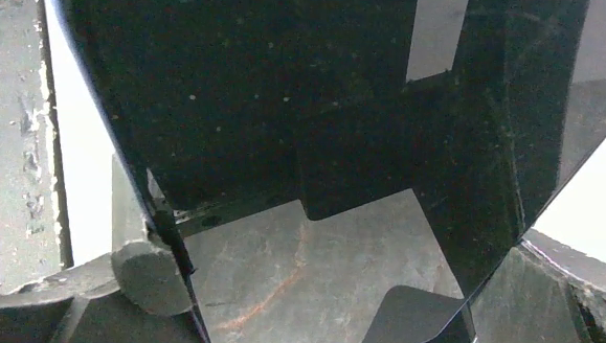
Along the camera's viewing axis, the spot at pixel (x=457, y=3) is 0.06 m out.
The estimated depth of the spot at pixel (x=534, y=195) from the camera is 0.09 m.
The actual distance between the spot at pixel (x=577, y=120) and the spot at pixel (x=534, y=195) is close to 0.02 m.
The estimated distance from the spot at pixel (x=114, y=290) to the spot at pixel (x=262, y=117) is 0.04 m.
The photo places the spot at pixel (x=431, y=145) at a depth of 0.08 m.
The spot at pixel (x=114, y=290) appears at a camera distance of 0.08 m.
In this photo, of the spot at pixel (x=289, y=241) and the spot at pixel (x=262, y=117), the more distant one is the spot at pixel (x=289, y=241).
